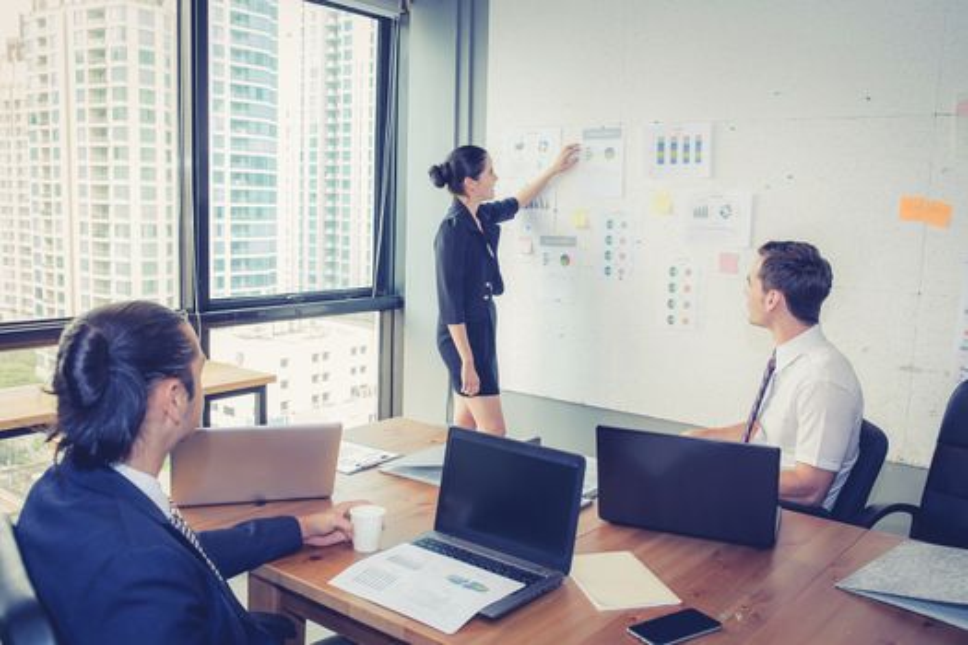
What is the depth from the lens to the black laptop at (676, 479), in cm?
180.3
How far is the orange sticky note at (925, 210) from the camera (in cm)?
287.0
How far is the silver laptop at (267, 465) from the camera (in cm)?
191.7
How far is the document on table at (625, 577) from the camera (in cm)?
159.6
